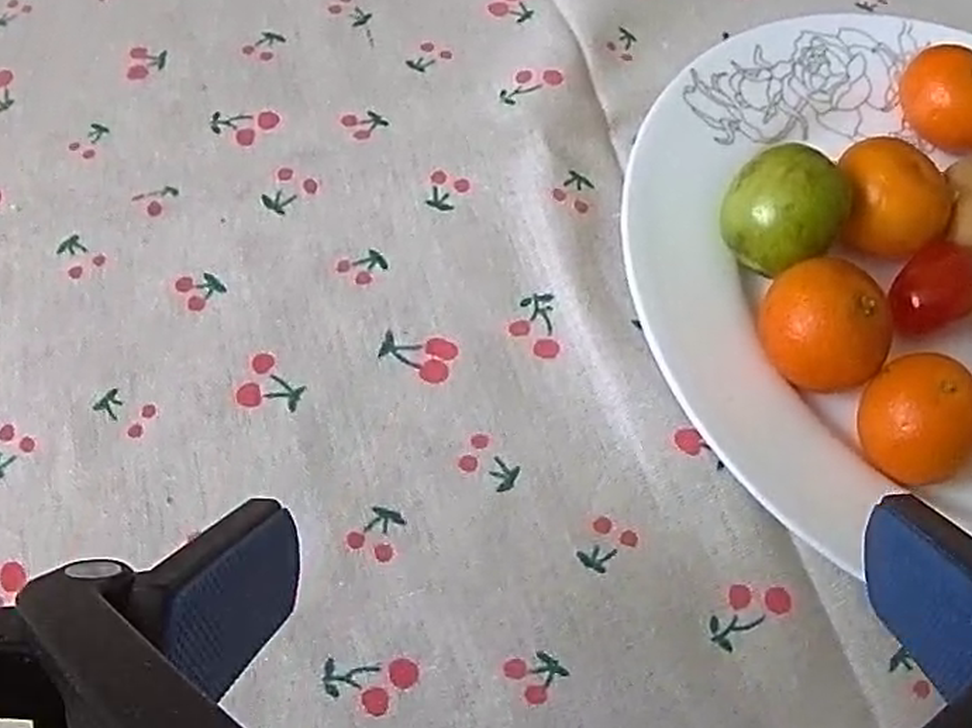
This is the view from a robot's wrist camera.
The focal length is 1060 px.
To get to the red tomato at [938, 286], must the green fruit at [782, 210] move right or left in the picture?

right

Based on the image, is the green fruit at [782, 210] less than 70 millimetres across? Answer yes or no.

yes

